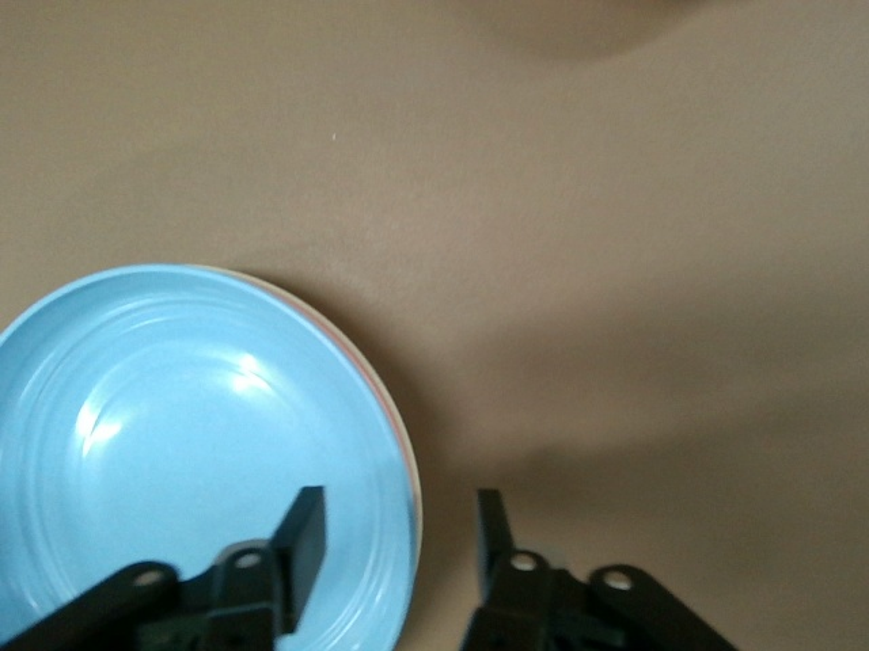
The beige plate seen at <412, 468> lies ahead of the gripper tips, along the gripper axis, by 3.3 cm.
